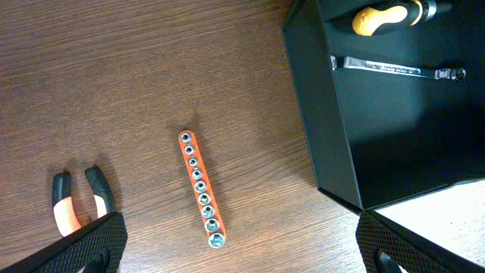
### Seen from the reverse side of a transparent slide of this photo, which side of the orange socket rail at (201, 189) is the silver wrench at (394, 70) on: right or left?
left

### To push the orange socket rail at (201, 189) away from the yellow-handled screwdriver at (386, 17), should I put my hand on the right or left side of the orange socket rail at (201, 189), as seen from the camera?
right

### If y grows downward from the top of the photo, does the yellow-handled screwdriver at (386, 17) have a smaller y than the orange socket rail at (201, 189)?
yes

